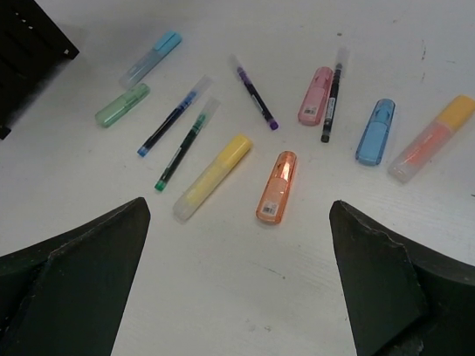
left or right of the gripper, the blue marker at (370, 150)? right
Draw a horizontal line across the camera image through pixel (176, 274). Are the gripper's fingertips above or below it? above
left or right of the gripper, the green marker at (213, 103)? left
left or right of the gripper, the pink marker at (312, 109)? right
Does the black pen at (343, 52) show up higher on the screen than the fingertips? yes
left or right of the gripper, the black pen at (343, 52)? right
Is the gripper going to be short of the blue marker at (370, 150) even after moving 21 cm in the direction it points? no
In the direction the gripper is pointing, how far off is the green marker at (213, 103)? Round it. 0.27 m
